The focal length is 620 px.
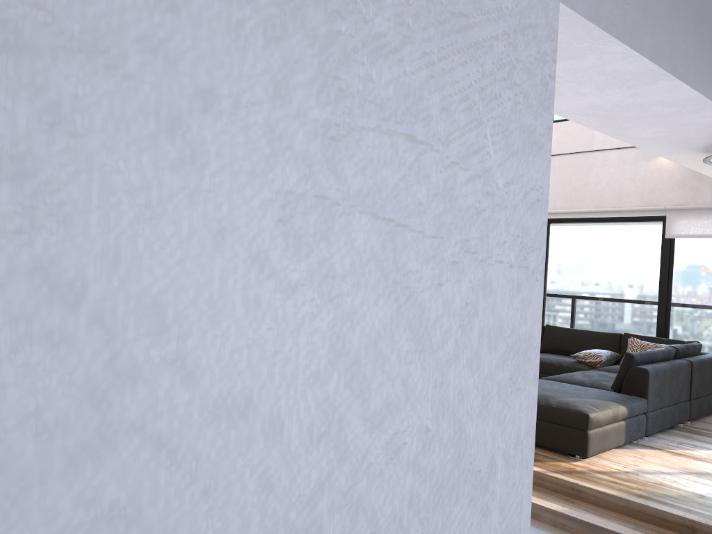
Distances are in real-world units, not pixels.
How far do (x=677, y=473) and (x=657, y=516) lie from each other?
2.68 ft

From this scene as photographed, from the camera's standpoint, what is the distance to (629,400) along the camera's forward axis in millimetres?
4835

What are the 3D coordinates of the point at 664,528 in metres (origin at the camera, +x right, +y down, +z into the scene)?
(1.74, 1.42, 3.48)

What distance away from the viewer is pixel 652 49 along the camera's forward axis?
2135 mm

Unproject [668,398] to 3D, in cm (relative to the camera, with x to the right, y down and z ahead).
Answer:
(269, 104, 530)

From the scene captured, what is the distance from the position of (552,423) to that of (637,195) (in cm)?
390

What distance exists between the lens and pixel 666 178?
23.1ft

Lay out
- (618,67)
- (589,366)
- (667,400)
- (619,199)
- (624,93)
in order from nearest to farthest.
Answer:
(618,67) → (624,93) → (667,400) → (589,366) → (619,199)

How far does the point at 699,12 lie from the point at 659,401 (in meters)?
3.65

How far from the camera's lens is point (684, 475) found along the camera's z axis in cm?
413

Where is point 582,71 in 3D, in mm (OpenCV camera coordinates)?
(835, -755, 2276)

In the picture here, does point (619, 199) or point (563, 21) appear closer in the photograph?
point (563, 21)

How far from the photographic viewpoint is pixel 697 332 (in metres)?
6.83

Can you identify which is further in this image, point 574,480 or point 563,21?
point 574,480

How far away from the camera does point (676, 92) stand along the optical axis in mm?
2467

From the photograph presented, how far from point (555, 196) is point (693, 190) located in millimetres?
1663

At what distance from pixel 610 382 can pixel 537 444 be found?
4.42 feet

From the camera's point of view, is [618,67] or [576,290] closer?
[618,67]

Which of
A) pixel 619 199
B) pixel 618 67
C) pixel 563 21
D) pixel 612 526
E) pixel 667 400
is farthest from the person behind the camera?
pixel 619 199

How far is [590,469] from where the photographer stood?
13.7 ft

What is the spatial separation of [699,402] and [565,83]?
461 centimetres

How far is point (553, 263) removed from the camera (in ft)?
26.6

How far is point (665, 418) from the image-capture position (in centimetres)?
526
